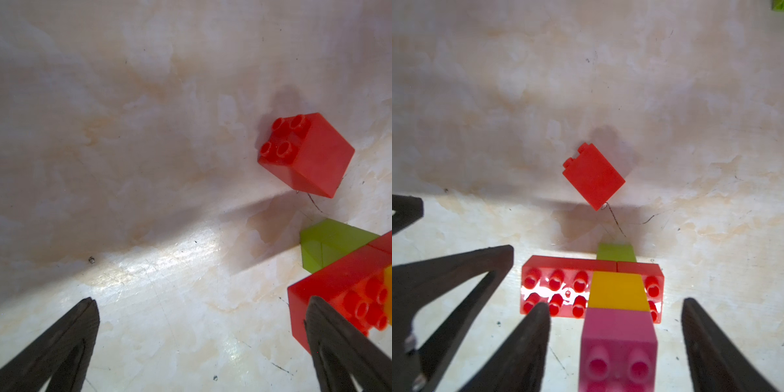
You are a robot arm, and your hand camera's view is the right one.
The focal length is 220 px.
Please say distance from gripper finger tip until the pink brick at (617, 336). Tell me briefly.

The gap from the gripper tips to the pink brick at (617, 336) is around 0.8cm.

